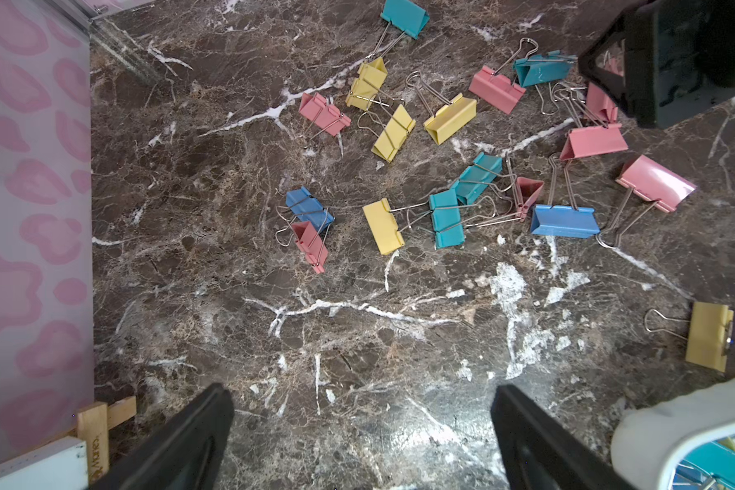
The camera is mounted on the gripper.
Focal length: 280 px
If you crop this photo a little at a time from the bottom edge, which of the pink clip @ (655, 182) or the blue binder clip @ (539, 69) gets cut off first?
The pink clip
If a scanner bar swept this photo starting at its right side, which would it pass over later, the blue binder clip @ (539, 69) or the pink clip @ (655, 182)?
The blue binder clip
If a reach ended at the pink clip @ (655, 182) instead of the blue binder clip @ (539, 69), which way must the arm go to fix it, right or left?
Left
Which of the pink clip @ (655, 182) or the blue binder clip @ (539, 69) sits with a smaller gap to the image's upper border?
The blue binder clip
